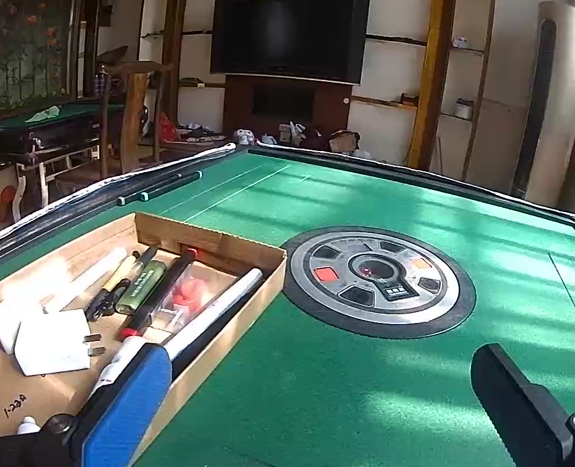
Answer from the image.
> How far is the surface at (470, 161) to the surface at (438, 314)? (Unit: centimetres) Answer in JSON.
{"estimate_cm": 220}
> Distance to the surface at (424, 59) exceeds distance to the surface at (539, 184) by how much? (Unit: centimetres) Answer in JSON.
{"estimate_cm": 38}
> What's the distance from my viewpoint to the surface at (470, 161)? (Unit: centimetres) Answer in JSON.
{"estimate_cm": 215}
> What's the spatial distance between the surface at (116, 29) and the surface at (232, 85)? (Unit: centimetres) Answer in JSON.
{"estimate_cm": 166}
